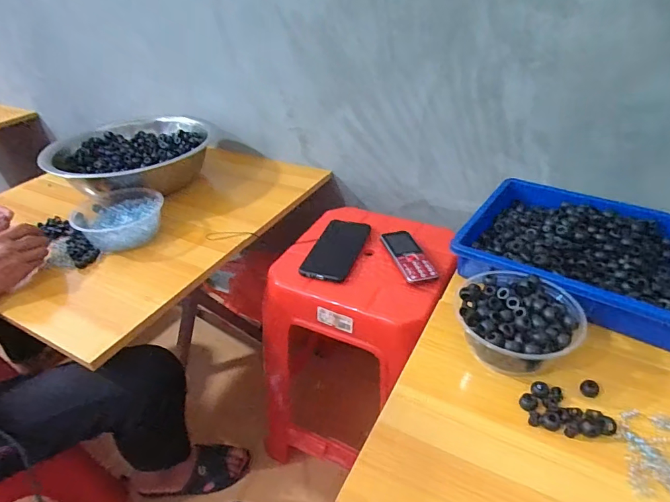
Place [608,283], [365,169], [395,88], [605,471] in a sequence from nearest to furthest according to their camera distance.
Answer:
[605,471] < [608,283] < [395,88] < [365,169]

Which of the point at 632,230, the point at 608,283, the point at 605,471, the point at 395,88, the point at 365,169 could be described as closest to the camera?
the point at 605,471

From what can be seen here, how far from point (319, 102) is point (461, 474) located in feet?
2.393

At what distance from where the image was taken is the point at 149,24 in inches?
42.73

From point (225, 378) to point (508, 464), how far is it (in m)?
0.866

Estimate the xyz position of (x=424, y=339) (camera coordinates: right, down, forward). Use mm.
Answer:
(112, 110, 532)

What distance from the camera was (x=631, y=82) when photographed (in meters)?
0.620

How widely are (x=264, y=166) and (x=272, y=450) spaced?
0.631 meters

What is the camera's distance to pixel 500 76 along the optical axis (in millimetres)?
694

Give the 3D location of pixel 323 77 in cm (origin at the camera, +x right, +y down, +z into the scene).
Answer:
(-2.2, -34.8, 86.1)

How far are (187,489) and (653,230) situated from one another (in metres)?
0.970

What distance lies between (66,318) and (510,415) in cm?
66.3

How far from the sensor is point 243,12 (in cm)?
90.3

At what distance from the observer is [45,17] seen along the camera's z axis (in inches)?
52.27

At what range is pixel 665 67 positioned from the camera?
0.590 m

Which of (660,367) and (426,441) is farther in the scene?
(660,367)

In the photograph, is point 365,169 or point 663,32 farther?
point 365,169

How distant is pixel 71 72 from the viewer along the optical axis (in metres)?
1.365

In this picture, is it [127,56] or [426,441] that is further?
[127,56]

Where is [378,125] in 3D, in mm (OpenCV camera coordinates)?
(87, -250, 853)

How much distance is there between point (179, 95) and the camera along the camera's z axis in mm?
1110

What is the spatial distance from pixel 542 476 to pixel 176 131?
3.140ft

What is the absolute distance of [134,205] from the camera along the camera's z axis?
2.519 ft
